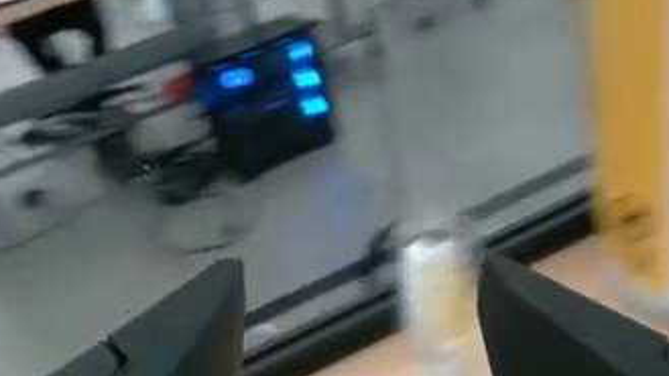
Input: Depth of the spot at 419,124 from the viewer? Roughly is fine.
Output: Approximately 2.6 meters
Input: How much distance lies between the spot at 76,218 and the spot at 521,23, point to point? Roughly is fine.
Output: Approximately 2.3 meters
Input: How far is the spot at 401,96 from the spot at 104,283? Roughly is fine.
Output: Approximately 1.5 meters
